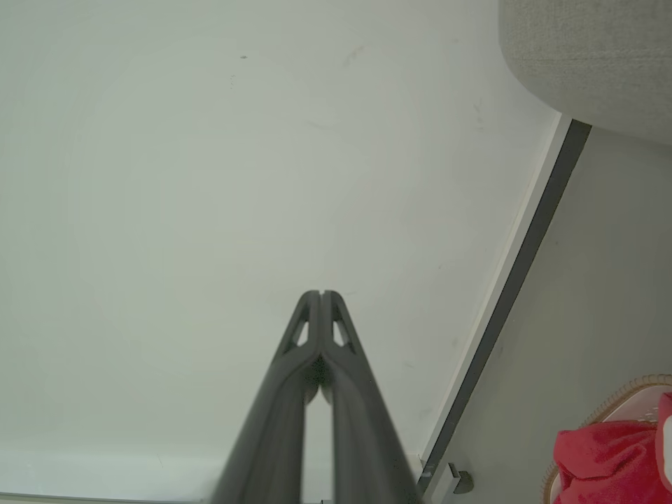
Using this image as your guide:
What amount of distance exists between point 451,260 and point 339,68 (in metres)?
0.42

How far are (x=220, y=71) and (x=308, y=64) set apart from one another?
0.14 meters

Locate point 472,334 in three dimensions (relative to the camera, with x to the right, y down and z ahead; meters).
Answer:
(0.330, 0.199, 0.825)

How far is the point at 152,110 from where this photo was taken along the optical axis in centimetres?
55.2

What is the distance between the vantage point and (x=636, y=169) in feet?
1.76

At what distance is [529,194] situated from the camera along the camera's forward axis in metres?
0.67

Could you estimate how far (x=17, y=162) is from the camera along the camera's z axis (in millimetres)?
557

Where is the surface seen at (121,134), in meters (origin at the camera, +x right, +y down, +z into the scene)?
(-0.351, -0.192, 0.562)

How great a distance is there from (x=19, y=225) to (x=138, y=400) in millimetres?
495

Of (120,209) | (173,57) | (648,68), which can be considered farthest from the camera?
(120,209)

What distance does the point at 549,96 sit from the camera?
13.01 inches

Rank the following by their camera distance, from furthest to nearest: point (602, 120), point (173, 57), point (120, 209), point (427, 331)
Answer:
point (427, 331), point (120, 209), point (173, 57), point (602, 120)

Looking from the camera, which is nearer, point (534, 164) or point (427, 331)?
point (534, 164)

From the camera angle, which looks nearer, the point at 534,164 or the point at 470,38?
the point at 470,38

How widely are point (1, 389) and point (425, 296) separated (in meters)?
1.05

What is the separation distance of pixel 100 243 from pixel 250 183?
31.6 centimetres

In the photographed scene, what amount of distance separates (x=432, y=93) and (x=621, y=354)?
51.0 centimetres

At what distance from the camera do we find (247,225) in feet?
2.14

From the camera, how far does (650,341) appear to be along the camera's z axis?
482 millimetres

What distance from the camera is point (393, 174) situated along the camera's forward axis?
63.5 cm

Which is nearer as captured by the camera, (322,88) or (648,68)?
(648,68)

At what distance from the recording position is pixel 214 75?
0.54 metres

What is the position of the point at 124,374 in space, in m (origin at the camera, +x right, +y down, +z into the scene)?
(-0.513, 0.296, 0.791)
